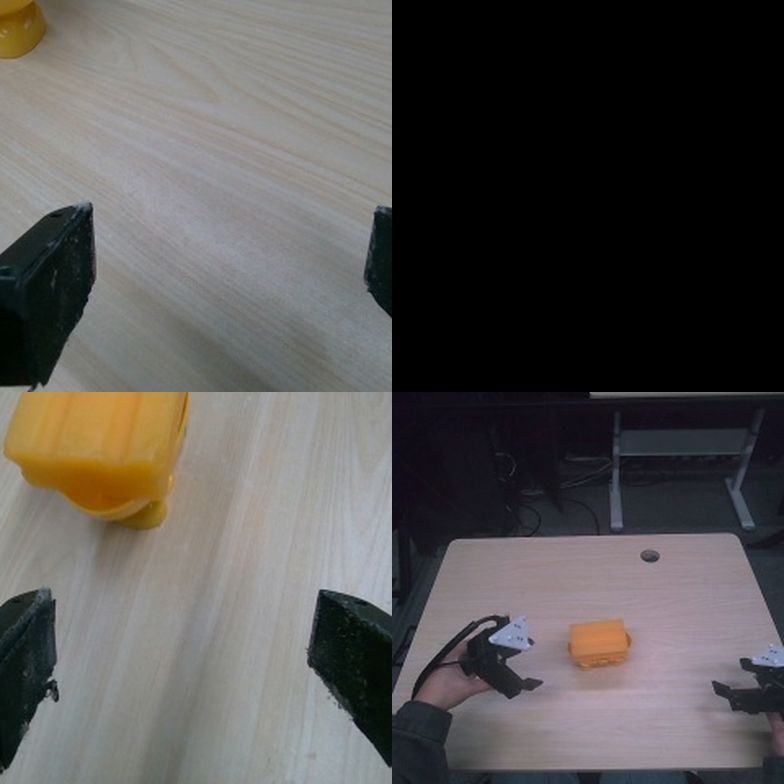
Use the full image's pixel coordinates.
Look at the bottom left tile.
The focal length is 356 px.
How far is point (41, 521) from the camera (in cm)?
23.7
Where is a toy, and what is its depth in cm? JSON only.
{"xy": [100, 443], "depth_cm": 14.5}
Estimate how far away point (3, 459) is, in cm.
25.7
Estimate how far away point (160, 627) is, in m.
0.206
